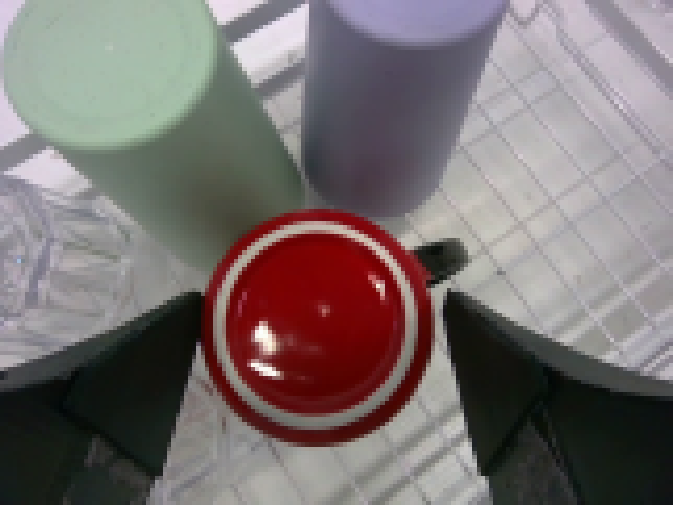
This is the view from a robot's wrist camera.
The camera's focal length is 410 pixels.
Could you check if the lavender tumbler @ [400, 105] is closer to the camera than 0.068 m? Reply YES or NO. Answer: NO.
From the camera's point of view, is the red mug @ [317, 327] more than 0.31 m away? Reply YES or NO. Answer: NO.
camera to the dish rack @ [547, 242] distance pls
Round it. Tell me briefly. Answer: The depth is 0.28 m.
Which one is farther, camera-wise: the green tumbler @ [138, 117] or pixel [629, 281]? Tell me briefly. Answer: The more distant is pixel [629, 281].
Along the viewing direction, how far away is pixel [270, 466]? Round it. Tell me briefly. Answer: I'd say 0.25 m.
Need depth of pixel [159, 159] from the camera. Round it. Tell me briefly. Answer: Pixel [159, 159] sits about 0.12 m away.
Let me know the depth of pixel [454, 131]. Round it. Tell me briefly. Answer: Approximately 0.17 m.
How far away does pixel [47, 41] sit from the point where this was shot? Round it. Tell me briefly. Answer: That's 0.11 m.
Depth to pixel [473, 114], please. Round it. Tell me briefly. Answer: Close to 0.30 m.
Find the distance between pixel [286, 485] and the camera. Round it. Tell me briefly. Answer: About 0.24 m.
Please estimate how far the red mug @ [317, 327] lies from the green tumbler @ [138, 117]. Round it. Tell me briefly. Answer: Around 0.08 m, point to point.
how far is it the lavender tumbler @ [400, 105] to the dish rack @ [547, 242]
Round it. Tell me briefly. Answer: 0.19 m
